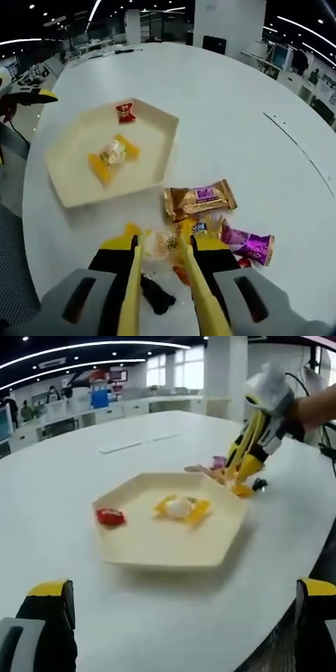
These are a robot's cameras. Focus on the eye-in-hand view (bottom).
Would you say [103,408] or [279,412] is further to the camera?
[103,408]

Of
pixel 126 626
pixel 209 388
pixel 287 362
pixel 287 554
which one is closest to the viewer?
pixel 126 626

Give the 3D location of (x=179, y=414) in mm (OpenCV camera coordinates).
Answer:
(68, -574, 1118)

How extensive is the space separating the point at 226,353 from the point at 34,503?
182.99 inches

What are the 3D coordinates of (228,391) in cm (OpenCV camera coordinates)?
(133.3, -255.2, 356.1)

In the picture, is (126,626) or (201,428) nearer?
(126,626)

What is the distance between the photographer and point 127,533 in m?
0.25

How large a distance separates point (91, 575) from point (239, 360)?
15.527ft

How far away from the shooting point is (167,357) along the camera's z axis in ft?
15.97

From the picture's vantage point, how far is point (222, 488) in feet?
0.95

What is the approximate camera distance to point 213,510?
11.35 inches

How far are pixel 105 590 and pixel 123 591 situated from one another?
0.02 meters

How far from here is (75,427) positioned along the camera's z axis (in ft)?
9.66

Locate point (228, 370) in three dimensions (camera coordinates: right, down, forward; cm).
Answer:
(131.2, -302.7, 330.4)

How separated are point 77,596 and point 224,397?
4.61 metres

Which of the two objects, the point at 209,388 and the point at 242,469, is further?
the point at 209,388

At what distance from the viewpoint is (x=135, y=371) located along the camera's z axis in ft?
17.08

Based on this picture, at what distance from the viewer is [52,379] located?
4.64 m

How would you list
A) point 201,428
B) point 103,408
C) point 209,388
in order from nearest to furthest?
point 201,428 < point 103,408 < point 209,388

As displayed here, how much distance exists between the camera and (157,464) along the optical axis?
45.2 cm

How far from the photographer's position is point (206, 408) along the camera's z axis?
122.12 inches

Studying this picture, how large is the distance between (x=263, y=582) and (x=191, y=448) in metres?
0.45

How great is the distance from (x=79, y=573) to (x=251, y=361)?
5.36 m
